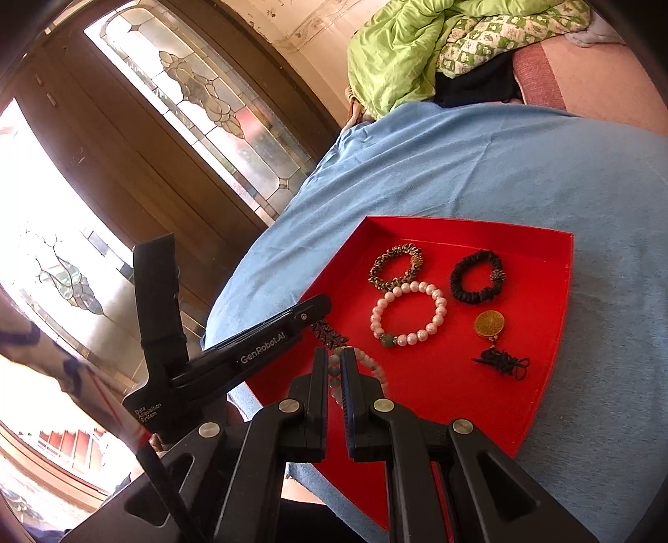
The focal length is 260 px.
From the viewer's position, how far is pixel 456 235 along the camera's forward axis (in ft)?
0.740

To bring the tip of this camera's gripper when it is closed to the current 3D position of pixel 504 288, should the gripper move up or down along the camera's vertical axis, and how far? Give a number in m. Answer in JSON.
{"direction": "up", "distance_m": 0.037}

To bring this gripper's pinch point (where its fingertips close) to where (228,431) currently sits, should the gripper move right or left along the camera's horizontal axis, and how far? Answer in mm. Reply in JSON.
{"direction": "left", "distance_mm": 33}

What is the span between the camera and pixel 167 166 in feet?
2.259

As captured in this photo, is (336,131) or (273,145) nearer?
(273,145)

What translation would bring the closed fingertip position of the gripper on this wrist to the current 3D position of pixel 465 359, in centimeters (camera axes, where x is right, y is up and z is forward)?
(9.9, -1.5, 3.5)

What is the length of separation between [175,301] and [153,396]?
54 millimetres

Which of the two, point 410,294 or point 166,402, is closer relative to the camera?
point 166,402

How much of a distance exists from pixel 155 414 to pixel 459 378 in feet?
0.626

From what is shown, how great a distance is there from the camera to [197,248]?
0.830 meters

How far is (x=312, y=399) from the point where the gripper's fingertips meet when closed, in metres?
0.047

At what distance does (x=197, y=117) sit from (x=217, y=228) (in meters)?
0.454

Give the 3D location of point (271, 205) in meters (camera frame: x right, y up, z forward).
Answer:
(-0.235, 0.333, 0.976)

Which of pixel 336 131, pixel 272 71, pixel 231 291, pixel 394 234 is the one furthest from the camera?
pixel 336 131

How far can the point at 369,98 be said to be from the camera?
58.9 cm

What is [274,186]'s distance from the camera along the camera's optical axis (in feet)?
3.170

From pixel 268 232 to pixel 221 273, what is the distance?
46.7 cm

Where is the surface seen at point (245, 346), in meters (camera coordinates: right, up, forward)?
(-0.045, -0.031, 0.129)

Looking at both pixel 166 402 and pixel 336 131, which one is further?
pixel 336 131

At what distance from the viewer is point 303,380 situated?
94mm

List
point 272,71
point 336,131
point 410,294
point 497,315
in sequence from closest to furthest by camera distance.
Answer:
point 497,315
point 410,294
point 272,71
point 336,131

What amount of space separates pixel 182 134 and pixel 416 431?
40.82 inches

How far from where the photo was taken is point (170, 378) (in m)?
0.109

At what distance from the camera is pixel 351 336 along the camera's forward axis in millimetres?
240

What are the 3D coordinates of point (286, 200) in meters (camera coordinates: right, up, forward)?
(-0.179, 0.364, 1.010)

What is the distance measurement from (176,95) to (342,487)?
114.7 cm

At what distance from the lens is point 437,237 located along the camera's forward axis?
0.245 m
